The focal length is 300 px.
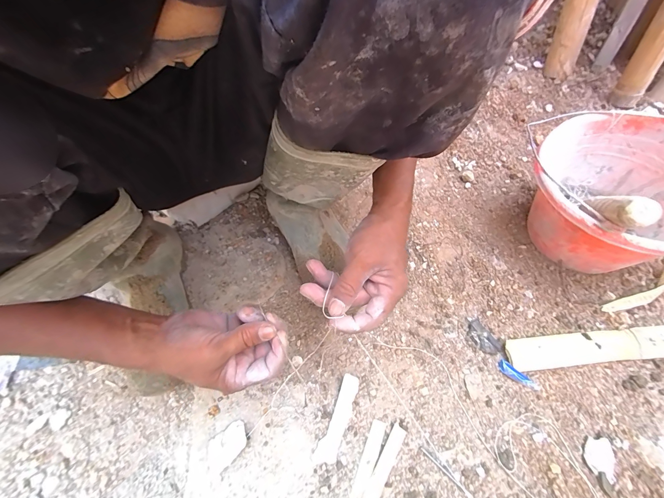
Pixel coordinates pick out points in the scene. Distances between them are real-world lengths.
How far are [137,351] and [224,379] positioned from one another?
0.081 meters

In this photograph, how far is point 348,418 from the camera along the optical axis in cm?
38.4

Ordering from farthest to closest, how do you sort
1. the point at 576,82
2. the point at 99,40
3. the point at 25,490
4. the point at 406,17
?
the point at 576,82 → the point at 25,490 → the point at 99,40 → the point at 406,17

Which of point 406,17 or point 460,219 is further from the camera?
point 460,219

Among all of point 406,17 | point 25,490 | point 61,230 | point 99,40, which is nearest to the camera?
point 406,17

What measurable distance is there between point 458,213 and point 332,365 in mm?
352

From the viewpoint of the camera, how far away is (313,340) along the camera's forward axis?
0.439 meters

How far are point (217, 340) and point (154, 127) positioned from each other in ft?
0.663

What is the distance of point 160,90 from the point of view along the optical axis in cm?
25.3

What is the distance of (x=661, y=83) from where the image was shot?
2.107 feet

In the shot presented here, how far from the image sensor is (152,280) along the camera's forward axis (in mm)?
403

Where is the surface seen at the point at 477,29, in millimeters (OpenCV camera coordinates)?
(62, -94, 127)

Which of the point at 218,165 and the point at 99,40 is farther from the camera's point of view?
the point at 218,165

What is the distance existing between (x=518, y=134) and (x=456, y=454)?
61.7 cm

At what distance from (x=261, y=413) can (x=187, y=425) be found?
0.363ft

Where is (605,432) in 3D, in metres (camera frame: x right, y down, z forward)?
(0.338, 0.226, 0.365)

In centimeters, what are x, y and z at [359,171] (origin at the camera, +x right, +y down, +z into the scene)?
(2.5, -7.0, 26.9)

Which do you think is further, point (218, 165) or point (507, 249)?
point (507, 249)

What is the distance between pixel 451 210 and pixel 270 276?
350 mm

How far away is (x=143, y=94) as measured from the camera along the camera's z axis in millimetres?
245

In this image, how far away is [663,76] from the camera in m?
0.641

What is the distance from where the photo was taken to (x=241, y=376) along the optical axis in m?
0.288

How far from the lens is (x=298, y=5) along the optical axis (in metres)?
0.119
